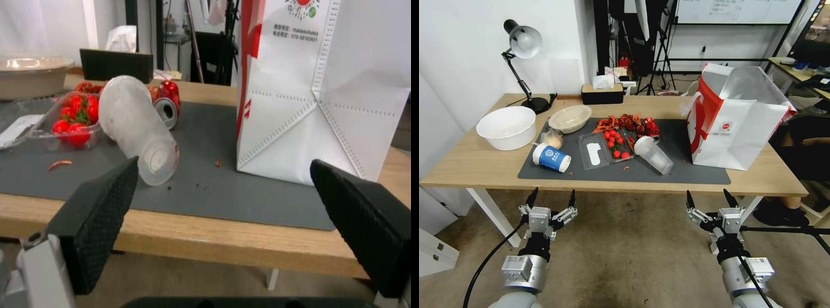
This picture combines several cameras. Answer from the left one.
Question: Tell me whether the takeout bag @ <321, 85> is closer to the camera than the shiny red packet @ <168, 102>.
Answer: yes

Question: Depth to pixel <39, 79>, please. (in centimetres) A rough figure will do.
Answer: That's 50 centimetres.

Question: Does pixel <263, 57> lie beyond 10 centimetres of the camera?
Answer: yes

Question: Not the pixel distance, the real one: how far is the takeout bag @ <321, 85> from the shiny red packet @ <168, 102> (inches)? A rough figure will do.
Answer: Estimated: 11 inches.

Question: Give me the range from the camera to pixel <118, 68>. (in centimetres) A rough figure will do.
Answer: Looks like 73 centimetres.

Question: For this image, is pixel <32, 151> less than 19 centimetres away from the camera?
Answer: no

